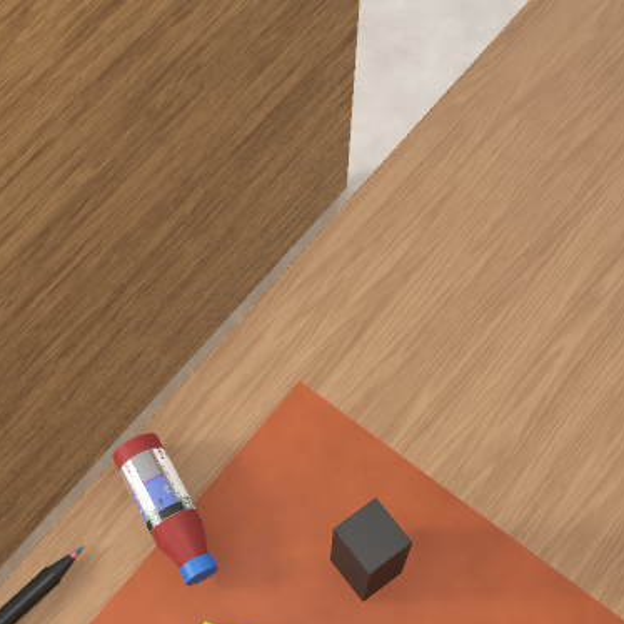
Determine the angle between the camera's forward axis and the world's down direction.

about 26 degrees

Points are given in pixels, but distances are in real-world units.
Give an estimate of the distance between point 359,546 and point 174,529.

about 6.4 in

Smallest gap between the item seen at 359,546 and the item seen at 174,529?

about 3.7 in

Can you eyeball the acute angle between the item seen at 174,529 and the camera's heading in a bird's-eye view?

about 30 degrees

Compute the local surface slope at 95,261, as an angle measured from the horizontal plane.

about 90 degrees

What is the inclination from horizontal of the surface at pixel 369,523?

about 0 degrees

